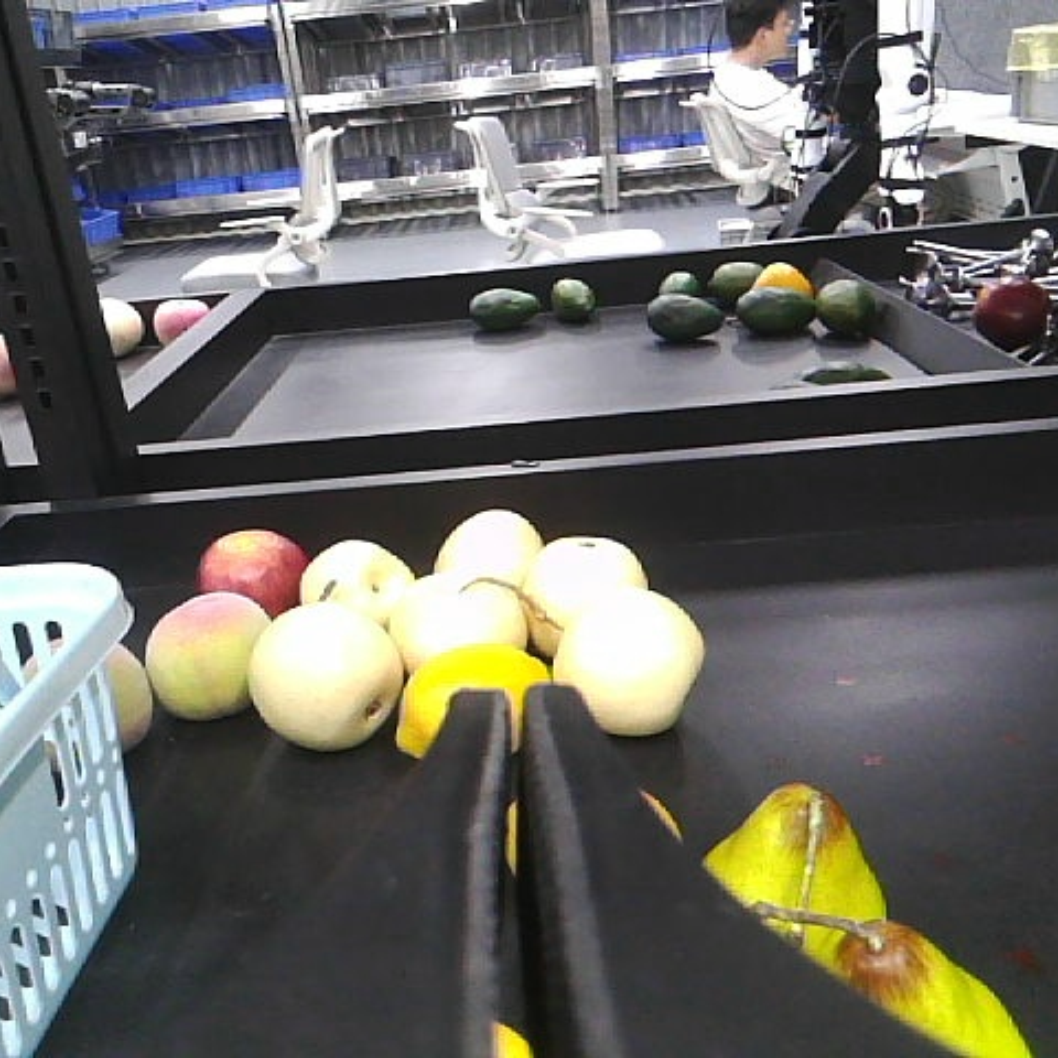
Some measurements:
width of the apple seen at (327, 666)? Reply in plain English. About 82 millimetres.
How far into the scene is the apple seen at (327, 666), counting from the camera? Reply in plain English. Roughly 599 millimetres.
